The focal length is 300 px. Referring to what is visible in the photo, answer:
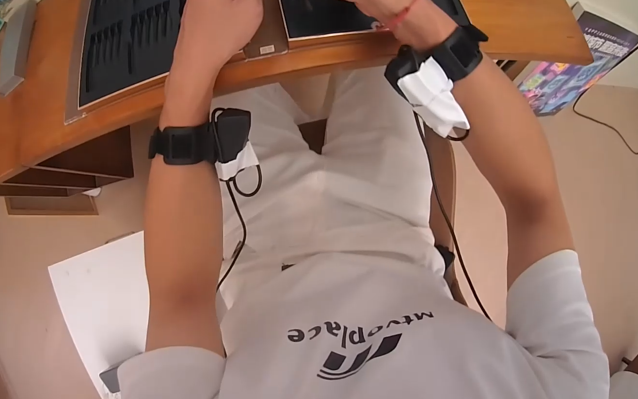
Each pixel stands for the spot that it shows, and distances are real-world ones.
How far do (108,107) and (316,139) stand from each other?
1.207 ft

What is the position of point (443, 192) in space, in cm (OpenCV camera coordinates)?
(24.0, -1.2, 53.7)

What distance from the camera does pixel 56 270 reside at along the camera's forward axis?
477mm

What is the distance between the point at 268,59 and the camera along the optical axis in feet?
0.95

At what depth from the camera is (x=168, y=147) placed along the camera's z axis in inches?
9.30

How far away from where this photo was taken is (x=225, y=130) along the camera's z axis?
25.8 cm

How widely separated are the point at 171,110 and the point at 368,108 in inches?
14.38

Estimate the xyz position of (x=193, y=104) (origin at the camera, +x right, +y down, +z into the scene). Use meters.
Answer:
(-0.107, -0.082, 0.230)

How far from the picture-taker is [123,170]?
1.604ft

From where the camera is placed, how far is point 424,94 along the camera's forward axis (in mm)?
219

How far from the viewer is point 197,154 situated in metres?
0.26

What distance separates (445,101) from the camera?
223mm

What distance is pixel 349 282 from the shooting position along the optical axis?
1.044 ft

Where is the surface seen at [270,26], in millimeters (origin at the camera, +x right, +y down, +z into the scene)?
(-49, -189, 282)
